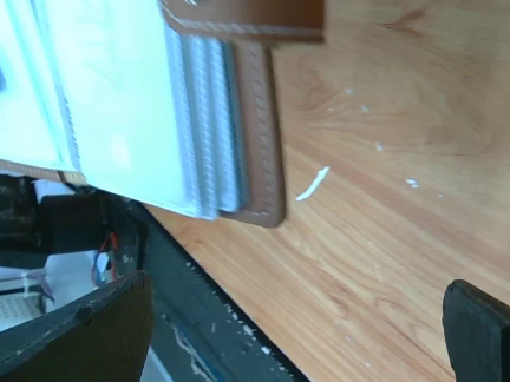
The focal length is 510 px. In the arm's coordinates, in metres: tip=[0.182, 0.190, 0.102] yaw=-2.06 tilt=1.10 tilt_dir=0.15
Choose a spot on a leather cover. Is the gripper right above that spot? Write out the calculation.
Leather cover: at (261, 5)
Going straight down, the gripper lands at: (472, 255)
Offset right in the image: about 0.023 m (measured parallel to the ground, though from here the point appears left of the landing spot)
Offset up in the image: about 0.069 m
Image right, in the arm's axes = (cos(yaw), sin(yaw)) = (cos(-2.06), sin(-2.06)) = (-0.470, -0.883)
Image up, in the arm's axes = (-sin(yaw), cos(yaw)) = (0.883, -0.470)
Move = offset right * image right + offset up * image up = 0.023 * (-0.470, -0.883) + 0.069 * (0.883, -0.470) = (0.050, -0.053) m
New position = tip + move = (0.182, 0.190) + (0.050, -0.053) = (0.232, 0.137) m
Distance to move = sqrt(0.050^2 + (-0.053)^2) = 0.073 m
Lined up (within 0.02 m)? 0.073 >= 0.02, so no
